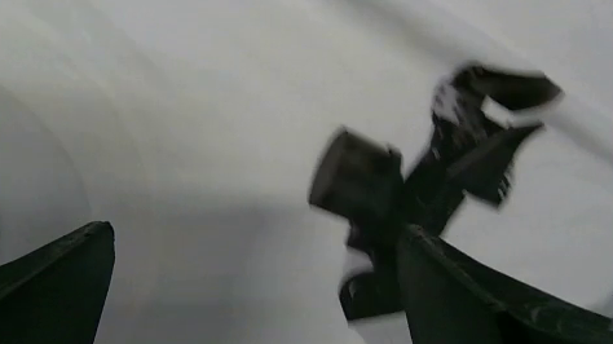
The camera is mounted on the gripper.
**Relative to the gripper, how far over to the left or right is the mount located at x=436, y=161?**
78mm right

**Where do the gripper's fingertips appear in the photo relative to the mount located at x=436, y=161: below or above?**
Below

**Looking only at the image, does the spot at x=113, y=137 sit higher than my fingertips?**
Yes

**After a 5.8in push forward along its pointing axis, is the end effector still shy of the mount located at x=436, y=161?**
No

